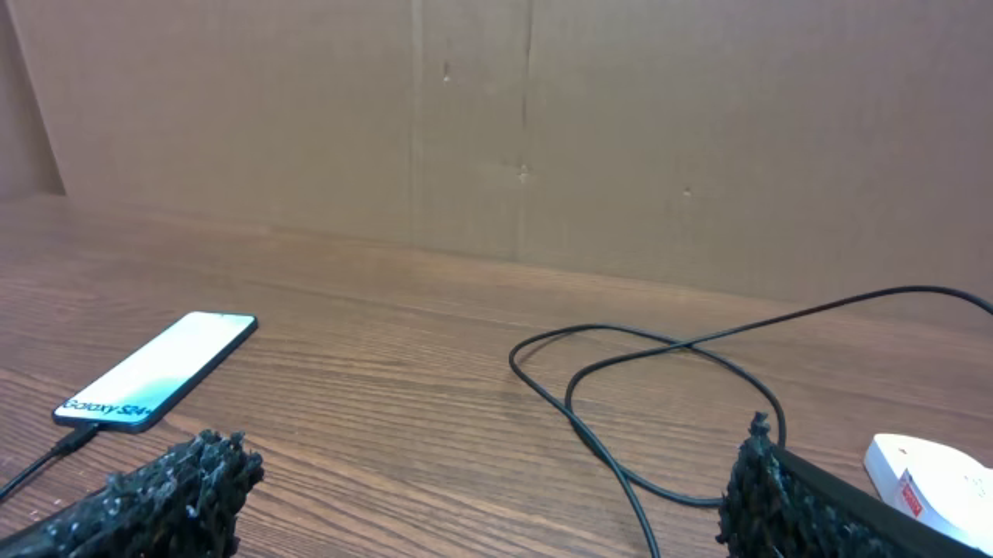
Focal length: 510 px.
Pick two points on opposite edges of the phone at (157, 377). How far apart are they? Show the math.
Actual size ≈ 15.3 cm
Endpoints: (96, 422), (244, 315)
Size in pixels = √((244 - 96)² + (422 - 315)²) = 183 px
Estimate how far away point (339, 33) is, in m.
0.628
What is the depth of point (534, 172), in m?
0.620
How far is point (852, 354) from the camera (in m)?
0.482
